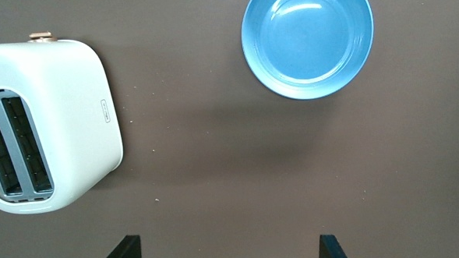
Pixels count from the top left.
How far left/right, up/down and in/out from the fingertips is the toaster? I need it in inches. left by 9.2, then up by 1.3, then forward by 8.6
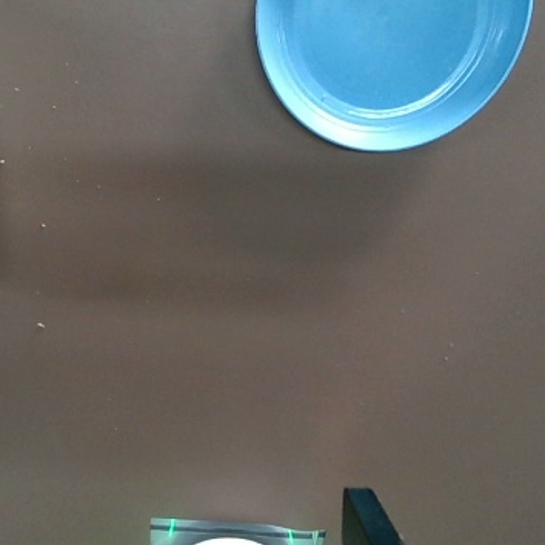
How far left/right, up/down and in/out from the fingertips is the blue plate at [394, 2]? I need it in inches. right by 5.9, then up by 9.5, then forward by 12.0
